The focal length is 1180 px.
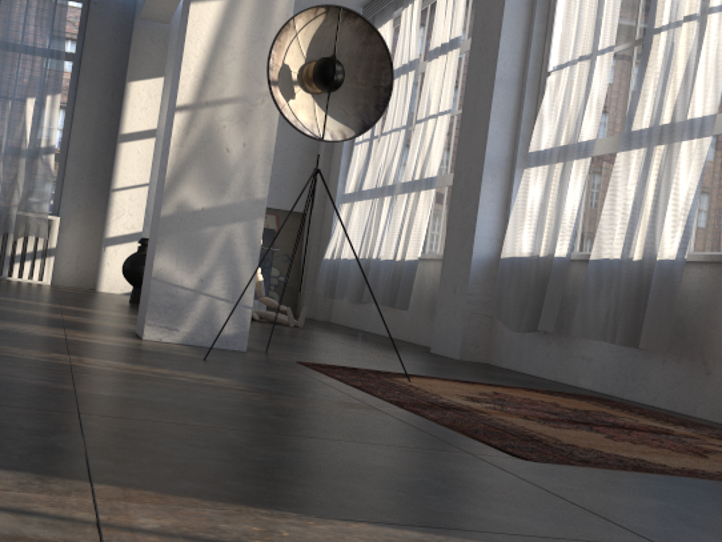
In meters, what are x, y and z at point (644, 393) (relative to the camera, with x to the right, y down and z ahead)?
(1.63, 0.70, 6.85)

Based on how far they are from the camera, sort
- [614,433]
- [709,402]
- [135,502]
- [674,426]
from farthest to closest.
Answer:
1. [709,402]
2. [674,426]
3. [614,433]
4. [135,502]

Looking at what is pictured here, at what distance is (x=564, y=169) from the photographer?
813 centimetres

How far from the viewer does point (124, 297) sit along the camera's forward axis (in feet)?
44.7

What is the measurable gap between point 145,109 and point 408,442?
12092 mm

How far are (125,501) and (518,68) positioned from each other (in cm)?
769

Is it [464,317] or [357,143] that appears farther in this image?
[357,143]

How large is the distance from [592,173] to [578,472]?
16.7ft

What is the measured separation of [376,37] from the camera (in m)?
6.34

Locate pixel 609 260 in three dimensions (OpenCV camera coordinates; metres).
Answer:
(1.48, -0.06, 7.05)

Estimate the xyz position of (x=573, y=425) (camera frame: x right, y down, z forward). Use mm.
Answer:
(841, 611, 4711)

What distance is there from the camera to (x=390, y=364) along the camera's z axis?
290 inches

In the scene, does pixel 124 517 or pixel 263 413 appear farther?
pixel 263 413

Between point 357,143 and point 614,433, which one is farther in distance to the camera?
point 357,143

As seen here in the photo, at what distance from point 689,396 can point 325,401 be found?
2.77m

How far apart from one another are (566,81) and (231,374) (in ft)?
14.4

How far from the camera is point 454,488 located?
272 centimetres

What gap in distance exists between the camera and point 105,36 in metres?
15.1

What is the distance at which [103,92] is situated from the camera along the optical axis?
15145mm

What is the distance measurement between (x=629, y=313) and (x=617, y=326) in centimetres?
24

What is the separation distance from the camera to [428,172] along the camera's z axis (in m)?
11.1

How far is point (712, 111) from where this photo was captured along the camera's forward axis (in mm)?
6377

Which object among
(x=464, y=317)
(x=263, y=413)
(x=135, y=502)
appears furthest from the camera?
(x=464, y=317)
